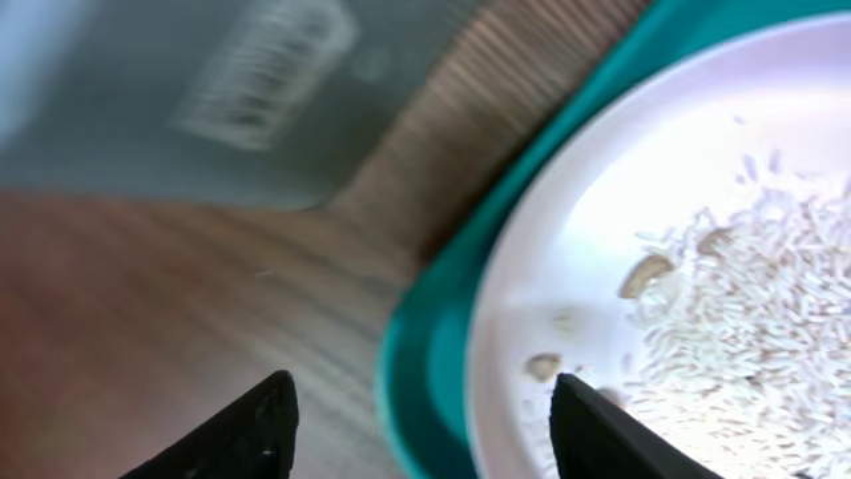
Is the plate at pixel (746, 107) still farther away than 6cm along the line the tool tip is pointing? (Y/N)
N
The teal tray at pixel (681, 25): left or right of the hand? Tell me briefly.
right
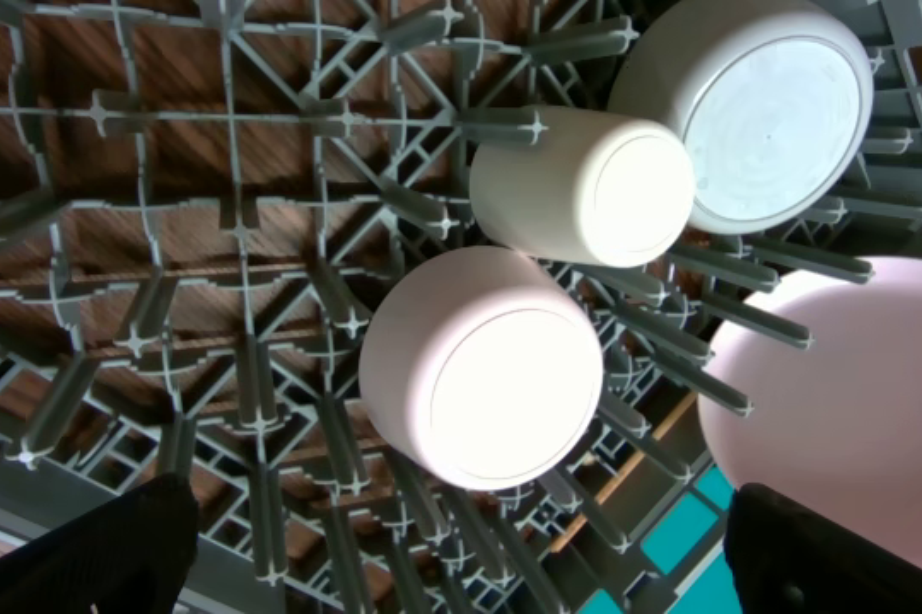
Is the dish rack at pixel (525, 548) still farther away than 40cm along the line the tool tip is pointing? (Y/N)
N
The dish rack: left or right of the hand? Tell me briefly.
right
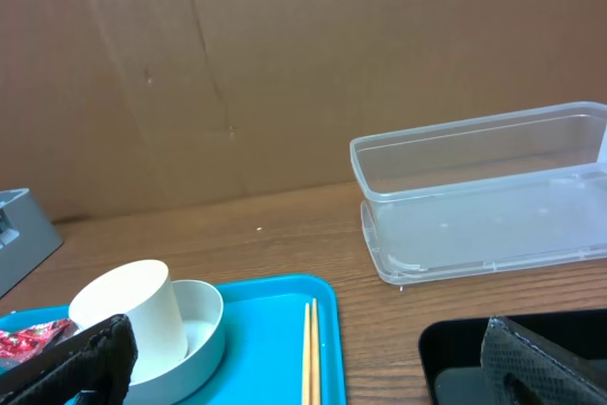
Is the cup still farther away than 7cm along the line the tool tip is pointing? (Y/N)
Y
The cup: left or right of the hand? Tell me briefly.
left
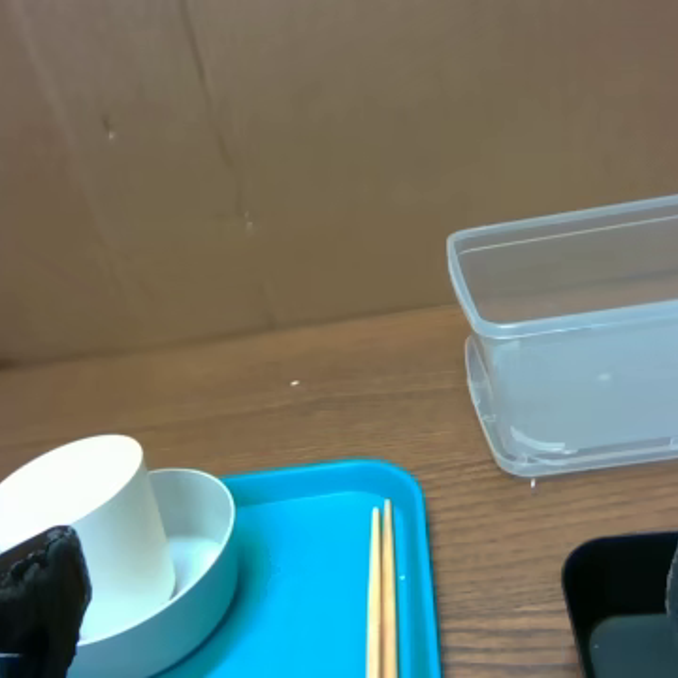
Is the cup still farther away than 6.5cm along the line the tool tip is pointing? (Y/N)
Y
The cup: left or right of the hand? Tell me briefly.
left
